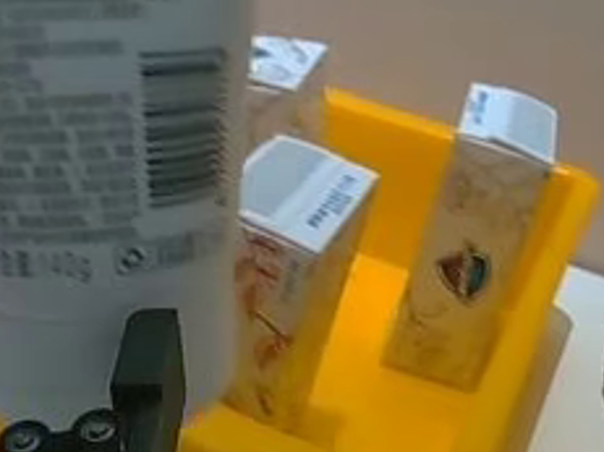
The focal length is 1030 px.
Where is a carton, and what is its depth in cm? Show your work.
Location: (443, 338)
Opposite edges: (430, 376), (522, 96)
Apparent size = √((522 − 430)² + (376 − 96)²) = 295 px
True size ≈ 11.0 cm
Depth = focal length × true size ÷ apparent size = 1030 × 11.0 ÷ 295 = 38.4 cm
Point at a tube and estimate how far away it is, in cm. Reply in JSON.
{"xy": [77, 19], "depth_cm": 15.7}
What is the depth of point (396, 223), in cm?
45.8
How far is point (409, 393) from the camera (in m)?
0.380
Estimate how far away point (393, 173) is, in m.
0.455
